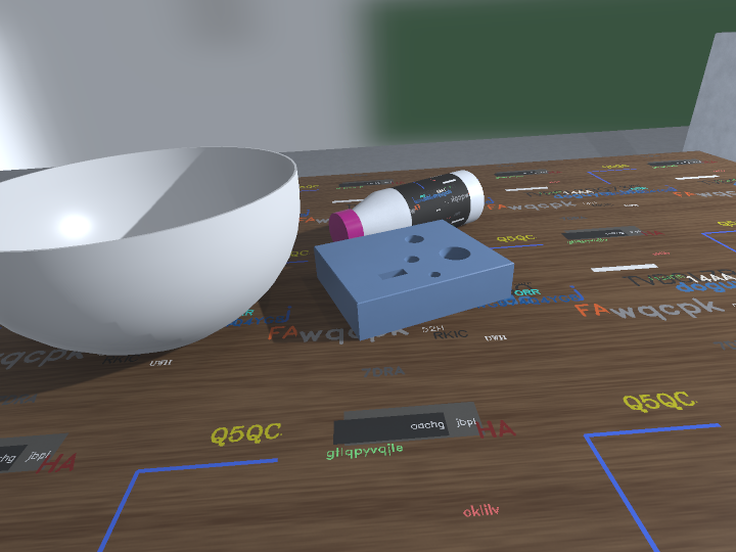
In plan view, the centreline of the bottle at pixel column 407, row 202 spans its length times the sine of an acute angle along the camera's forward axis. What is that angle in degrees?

33

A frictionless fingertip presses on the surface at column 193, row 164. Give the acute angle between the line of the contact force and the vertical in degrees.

87

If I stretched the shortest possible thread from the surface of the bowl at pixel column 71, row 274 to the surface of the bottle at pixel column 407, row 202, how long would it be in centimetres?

3.9

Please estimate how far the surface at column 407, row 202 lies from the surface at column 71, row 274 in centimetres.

22.2

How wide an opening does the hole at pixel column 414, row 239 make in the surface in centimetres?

1.3

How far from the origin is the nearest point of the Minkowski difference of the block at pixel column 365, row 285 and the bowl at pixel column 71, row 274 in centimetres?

2.1

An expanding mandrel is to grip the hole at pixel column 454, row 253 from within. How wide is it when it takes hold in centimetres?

2.0

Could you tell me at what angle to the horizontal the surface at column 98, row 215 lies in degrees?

70

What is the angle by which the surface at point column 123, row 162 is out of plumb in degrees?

1

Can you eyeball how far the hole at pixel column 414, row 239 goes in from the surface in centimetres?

0.5

